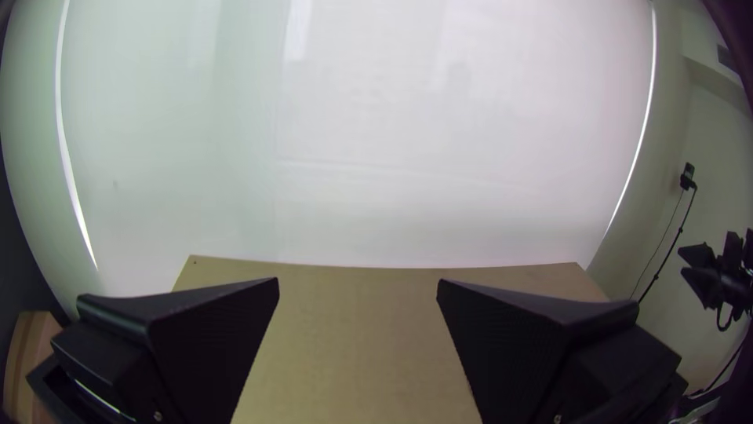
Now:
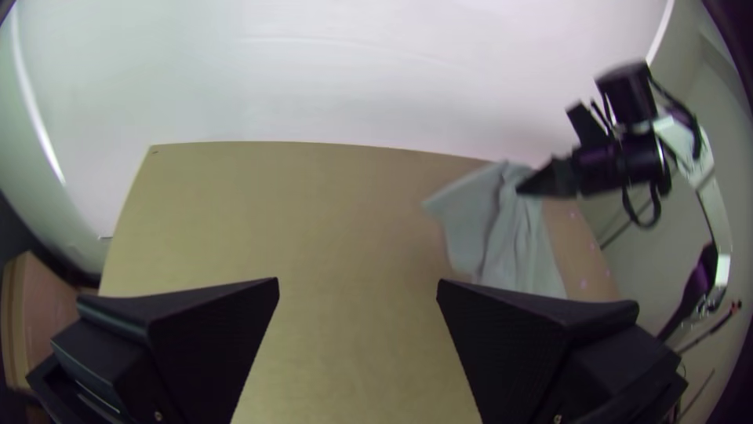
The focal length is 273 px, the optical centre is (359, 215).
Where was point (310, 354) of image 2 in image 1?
out of view
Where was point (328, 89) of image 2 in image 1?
[359, 216]
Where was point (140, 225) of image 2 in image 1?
hidden
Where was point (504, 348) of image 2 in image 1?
on the gripper
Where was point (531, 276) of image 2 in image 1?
hidden
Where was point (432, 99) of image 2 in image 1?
[455, 217]
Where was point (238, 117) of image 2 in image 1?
[275, 239]
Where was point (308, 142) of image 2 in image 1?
[341, 265]
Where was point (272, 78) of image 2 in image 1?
[308, 206]
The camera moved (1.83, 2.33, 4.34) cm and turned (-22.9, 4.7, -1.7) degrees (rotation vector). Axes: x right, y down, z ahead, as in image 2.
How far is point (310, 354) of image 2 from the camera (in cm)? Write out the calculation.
Same point in image 1: out of view, so can't triangulate
Depth by eye ≈ 31.1 cm
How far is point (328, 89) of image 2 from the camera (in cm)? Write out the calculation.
Same point in image 1: (359, 216)
Lens distortion: too large to triangulate
Depth by eye ≈ 48.7 cm
